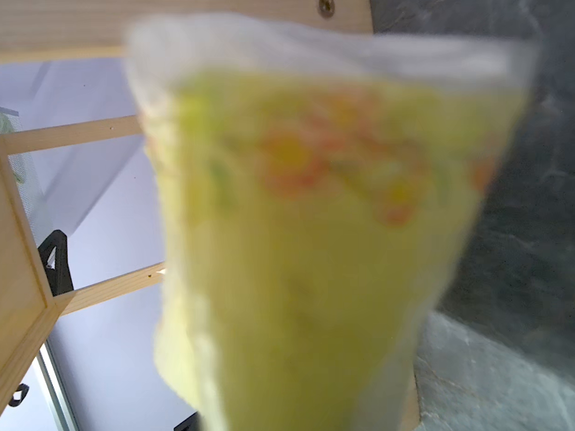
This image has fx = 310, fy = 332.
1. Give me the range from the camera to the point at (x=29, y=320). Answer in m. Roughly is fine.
0.29 m
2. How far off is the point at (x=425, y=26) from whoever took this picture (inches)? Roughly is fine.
4 in
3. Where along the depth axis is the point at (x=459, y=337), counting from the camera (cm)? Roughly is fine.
11 cm
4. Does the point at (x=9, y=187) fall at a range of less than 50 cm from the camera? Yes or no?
Yes
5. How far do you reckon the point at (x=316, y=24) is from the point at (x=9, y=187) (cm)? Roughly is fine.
33 cm
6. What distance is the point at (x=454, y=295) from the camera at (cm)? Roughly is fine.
11 cm
